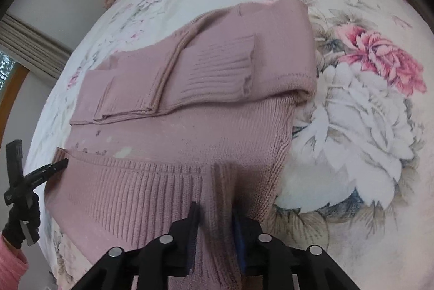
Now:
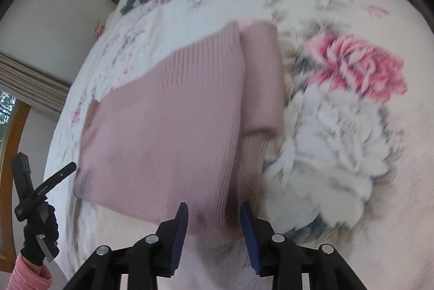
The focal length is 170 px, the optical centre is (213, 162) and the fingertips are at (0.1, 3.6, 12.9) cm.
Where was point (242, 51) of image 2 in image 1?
[274, 20]
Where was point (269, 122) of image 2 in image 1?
[303, 84]
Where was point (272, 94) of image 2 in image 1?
[305, 59]
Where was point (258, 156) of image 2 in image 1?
[287, 119]
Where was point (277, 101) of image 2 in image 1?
[310, 65]
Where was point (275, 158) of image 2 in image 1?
[306, 124]
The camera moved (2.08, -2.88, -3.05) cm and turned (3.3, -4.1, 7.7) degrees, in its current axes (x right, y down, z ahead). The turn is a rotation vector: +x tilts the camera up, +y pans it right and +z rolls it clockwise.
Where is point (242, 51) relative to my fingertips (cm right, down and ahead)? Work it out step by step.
In image 1: (274, 20)
Lens distortion: too large to triangulate
Depth by eye ≈ 15.9 cm
Right of the camera ≈ 3.2 cm
Down from the camera ≈ -12.3 cm
From the fingertips = (right, down, depth) − fingertips = (3.2, -12.3, 15.9) − (0.1, 3.6, 12.9) = (3.1, -15.9, 3.0) cm
Between the fingers? no
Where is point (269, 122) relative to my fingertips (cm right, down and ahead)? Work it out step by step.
In image 1: (303, 84)
Lens distortion: too large to triangulate
Depth by eye ≈ 13.5 cm
Right of the camera ≈ 4.8 cm
Down from the camera ≈ -3.3 cm
From the fingertips = (right, down, depth) − fingertips = (4.8, -3.3, 13.5) − (0.1, 3.6, 12.9) = (4.7, -6.9, 0.6) cm
Between the fingers? no
